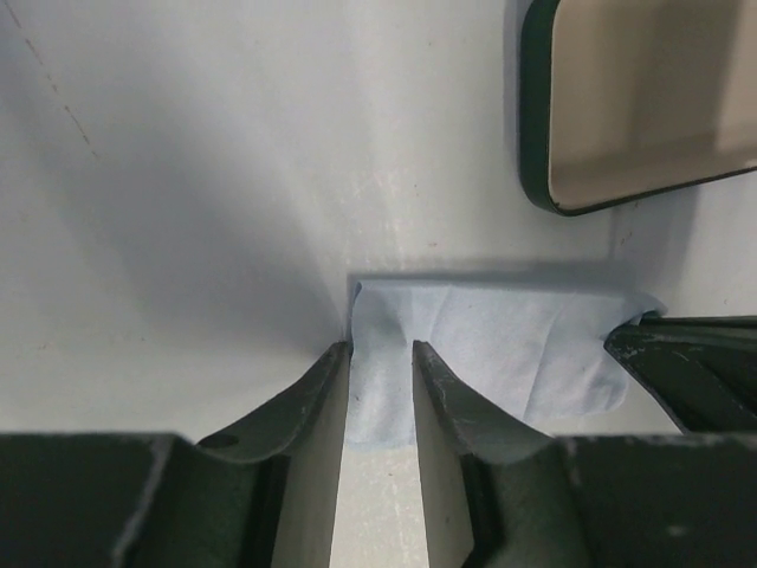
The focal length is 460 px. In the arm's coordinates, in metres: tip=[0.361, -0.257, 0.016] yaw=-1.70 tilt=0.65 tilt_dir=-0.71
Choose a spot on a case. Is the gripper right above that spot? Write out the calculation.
Case: at (640, 88)
Where the gripper would land: (373, 338)
Gap right in the picture ≈ 0.105 m
Gap up in the picture ≈ 0.078 m
Picture right, in the arm's axes = (cos(yaw), sin(yaw)) = (cos(-1.70), sin(-1.70)) = (-0.129, -0.992)
Picture up, in the arm's axes = (-sin(yaw), cos(yaw)) = (0.992, -0.129)
Move = gap right × picture right + gap up × picture up = 0.105 × (-0.129, -0.992) + 0.078 × (0.992, -0.129) = (0.064, -0.114) m
Target = tip + move = (0.361, -0.257) + (0.064, -0.114) = (0.425, -0.371) m
Distance to move = √(0.064² + (-0.114)²) = 0.131 m
Lined up (within 0.02 m)? 0.131 ≥ 0.02, so no
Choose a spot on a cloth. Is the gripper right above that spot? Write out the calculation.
Cloth: at (524, 343)
Where the gripper would land: (373, 338)
Gap right in the picture ≈ 0.063 m
Gap up in the picture ≈ -0.015 m
Picture right, in the arm's axes = (cos(yaw), sin(yaw)) = (cos(-1.70), sin(-1.70)) = (-0.129, -0.992)
Picture up, in the arm's axes = (-sin(yaw), cos(yaw)) = (0.992, -0.129)
Move = gap right × picture right + gap up × picture up = 0.063 × (-0.129, -0.992) + (-0.015) × (0.992, -0.129) = (-0.023, -0.061) m
Target = tip + move = (0.361, -0.257) + (-0.023, -0.061) = (0.338, -0.318) m
Distance to move = √((-0.023)² + (-0.061)²) = 0.065 m
Lined up (within 0.02 m)? 0.065 ≥ 0.02, so no
